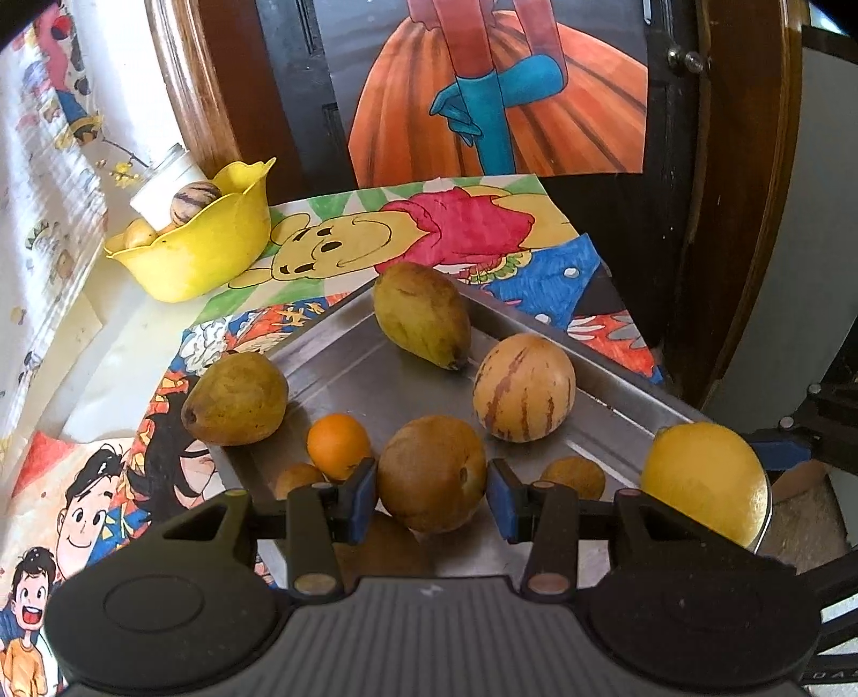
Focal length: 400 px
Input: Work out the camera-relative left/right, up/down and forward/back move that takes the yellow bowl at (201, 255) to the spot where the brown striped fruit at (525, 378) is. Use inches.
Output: right by 10.3, then down by 4.5, then back by 6.0
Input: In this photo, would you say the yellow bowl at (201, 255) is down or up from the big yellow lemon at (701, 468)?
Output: up
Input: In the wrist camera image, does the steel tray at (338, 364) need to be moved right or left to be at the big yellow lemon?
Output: right
